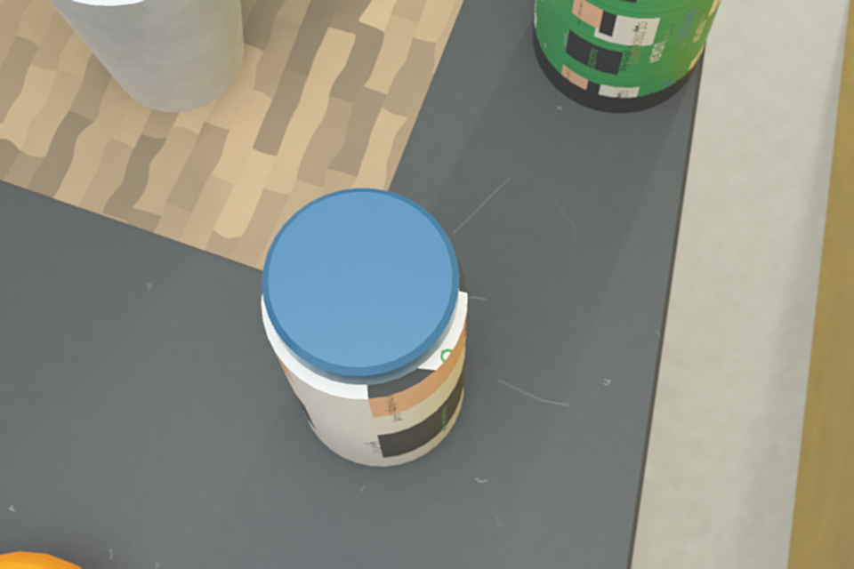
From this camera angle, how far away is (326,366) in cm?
38.1

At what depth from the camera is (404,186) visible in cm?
54.2

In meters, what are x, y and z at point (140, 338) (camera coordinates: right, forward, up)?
(-0.109, 0.525, -0.020)

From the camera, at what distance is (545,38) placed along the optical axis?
1.742 ft

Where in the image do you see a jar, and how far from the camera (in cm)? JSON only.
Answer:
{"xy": [368, 323], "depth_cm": 38.4}

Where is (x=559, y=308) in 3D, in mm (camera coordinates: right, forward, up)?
(50, 526, -9)

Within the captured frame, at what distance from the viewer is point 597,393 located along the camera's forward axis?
516mm

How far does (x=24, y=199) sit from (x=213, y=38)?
106 millimetres

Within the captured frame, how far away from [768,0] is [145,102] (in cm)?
85.2

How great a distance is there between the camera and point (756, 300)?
1.18m

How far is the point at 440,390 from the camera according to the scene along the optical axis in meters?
0.43

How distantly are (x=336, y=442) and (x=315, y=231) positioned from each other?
110 millimetres

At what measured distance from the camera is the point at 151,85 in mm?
522

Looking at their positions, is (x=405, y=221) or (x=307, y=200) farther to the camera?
(x=307, y=200)

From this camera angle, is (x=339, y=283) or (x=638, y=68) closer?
(x=339, y=283)

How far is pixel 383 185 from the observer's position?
0.54m

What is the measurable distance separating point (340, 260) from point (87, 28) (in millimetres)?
148

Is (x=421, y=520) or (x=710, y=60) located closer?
(x=421, y=520)
